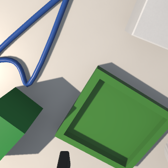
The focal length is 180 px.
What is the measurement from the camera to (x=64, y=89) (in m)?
0.193

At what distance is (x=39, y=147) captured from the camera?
222mm

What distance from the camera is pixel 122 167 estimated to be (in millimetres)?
203

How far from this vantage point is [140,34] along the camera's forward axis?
114 mm

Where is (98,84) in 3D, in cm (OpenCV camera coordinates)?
(1.4, 0.1, 18.4)

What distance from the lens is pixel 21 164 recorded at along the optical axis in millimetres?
234

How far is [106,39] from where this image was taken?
17.2cm

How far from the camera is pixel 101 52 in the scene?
0.578 ft

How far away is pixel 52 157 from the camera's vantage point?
225 millimetres

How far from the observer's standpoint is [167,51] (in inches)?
6.60
